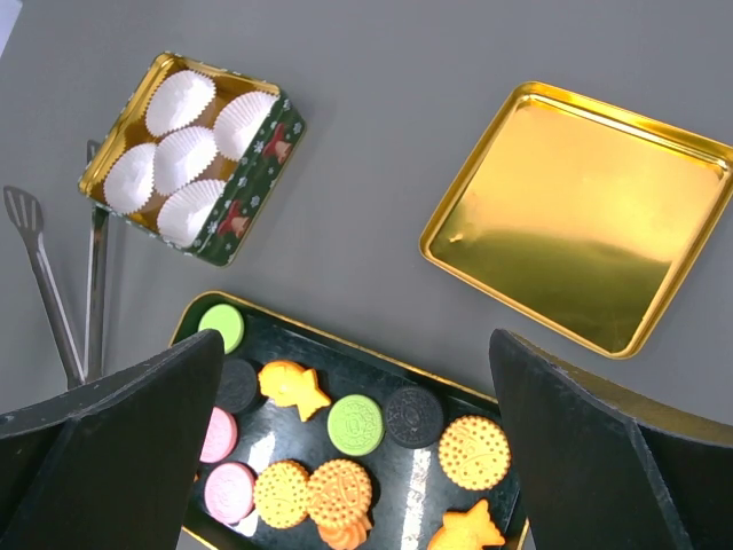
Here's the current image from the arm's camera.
Which is the more faraway one, point (409, 317) or point (187, 88)?
A. point (409, 317)
B. point (187, 88)
Answer: B
What is the direct line distance between point (243, 435) and point (298, 445)?
A. 1.6 centimetres
B. 5.1 centimetres
C. 2.9 centimetres
D. 9.0 centimetres
Answer: B
Is point (324, 48) out past 33 centimetres from the camera?
A. Yes
B. No
Answer: A
How far does point (243, 435) lie from the point of view of this shot?
A. 37.2 centimetres
B. 18.3 centimetres
Answer: A
Can you estimate how far point (244, 501) is from point (426, 180)?
A. 16.2 centimetres
B. 30.1 centimetres
C. 4.7 centimetres
D. 8.7 centimetres
Answer: B
What depth would a depth sensor at the camera report for point (298, 445)?
A. 73.2 centimetres
B. 150.7 centimetres
C. 17.3 centimetres
D. 35.6 centimetres
Answer: D
